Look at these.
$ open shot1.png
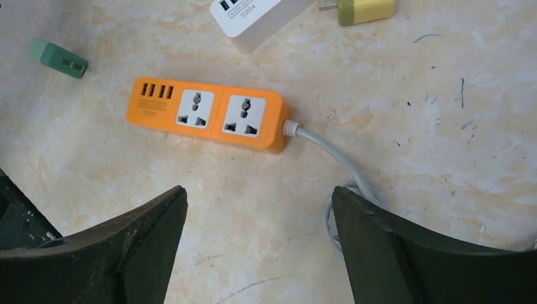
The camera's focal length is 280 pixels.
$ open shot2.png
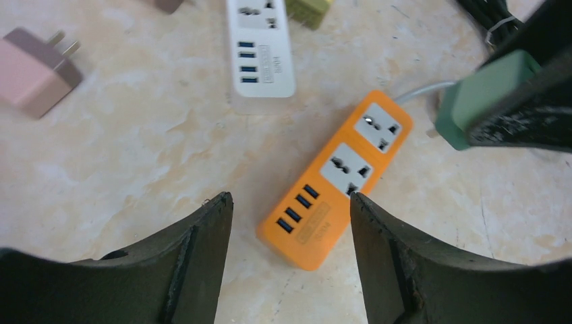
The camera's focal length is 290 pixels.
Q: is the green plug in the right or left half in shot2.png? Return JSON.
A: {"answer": "right"}
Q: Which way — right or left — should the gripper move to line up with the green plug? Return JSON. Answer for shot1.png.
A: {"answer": "left"}
